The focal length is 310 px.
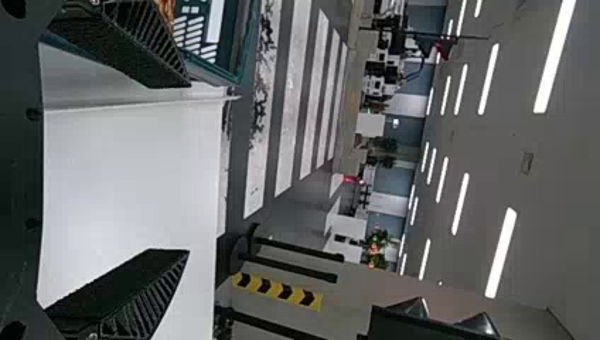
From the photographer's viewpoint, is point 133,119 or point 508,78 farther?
point 508,78

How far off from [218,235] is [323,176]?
3.77 meters

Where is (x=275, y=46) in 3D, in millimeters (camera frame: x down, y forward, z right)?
(-1086, 2714, -221)

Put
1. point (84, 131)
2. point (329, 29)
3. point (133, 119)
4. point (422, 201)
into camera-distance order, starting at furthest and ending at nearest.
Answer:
point (422, 201) → point (329, 29) → point (133, 119) → point (84, 131)

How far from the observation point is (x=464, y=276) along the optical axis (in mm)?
5049

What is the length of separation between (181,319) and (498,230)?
450.3 centimetres

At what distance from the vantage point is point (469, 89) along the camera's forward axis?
23.091 ft

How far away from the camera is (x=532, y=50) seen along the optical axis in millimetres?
3959

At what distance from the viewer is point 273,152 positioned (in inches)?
123.47

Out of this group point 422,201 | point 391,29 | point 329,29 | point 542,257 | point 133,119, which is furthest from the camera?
point 422,201

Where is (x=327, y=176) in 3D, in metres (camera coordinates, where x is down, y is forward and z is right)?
(0.163, 6.384, 0.568)

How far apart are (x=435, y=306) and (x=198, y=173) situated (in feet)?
8.63

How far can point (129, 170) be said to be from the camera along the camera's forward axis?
17.75 inches

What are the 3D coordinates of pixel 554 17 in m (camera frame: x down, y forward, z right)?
(-1.775, 3.579, 2.984)

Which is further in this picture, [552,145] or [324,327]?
[552,145]

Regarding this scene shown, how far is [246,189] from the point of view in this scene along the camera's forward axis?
2668 millimetres

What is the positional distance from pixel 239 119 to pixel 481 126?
5040 millimetres

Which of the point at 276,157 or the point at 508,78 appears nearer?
the point at 276,157

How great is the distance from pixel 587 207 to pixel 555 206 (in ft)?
1.45

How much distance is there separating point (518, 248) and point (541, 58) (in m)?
2.31

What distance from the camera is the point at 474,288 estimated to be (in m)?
4.50

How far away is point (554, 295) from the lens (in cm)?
266.4

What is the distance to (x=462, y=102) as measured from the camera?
7.47 meters
